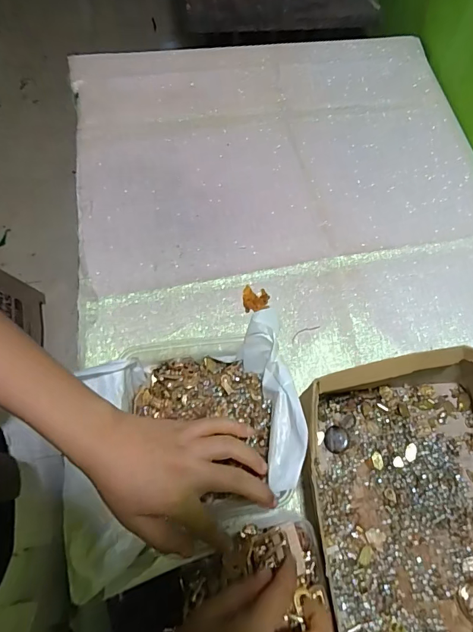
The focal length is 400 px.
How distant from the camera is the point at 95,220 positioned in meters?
0.557

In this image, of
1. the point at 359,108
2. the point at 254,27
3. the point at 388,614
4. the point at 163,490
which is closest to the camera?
the point at 163,490

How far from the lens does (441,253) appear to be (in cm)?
52.6

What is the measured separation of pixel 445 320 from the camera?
0.496 m

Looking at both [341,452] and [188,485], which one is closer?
[188,485]

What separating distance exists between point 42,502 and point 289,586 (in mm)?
226

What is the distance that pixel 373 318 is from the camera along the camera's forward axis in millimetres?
501

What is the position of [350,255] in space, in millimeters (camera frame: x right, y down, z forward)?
(158, -85, 527)

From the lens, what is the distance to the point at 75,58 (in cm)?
64.3

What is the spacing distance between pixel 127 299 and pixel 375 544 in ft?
1.266

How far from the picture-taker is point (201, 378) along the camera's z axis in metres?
0.443

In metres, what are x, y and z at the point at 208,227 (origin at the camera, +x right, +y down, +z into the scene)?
(-0.035, -0.124, 0.548)

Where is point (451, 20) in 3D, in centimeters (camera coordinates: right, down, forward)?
(34.8, -47.9, 57.1)

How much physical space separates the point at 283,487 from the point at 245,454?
0.193 ft

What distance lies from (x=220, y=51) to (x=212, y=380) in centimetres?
55.6

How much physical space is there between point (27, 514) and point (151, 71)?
2.030 feet

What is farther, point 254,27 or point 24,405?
point 254,27

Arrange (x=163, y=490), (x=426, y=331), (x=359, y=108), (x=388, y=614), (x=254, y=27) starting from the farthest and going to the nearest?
(x=254, y=27) → (x=359, y=108) → (x=426, y=331) → (x=388, y=614) → (x=163, y=490)

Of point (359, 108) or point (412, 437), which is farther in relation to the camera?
point (359, 108)

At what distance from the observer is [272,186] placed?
568 millimetres

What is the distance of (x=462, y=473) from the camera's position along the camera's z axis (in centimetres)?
43.2

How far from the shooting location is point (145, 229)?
0.549 meters

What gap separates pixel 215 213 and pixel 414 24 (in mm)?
517
